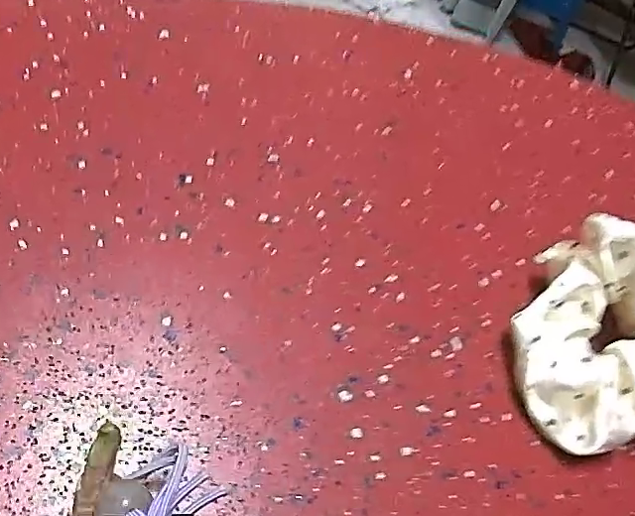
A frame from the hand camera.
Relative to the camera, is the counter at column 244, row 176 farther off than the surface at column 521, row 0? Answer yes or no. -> no
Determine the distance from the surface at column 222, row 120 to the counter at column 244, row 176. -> Roughly 2.4 centimeters in a straight line.
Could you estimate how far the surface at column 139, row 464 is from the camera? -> Estimated at 12.2 centimeters.
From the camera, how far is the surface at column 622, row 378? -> I'd say 16.1 centimeters.
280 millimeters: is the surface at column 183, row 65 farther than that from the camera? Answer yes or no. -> no
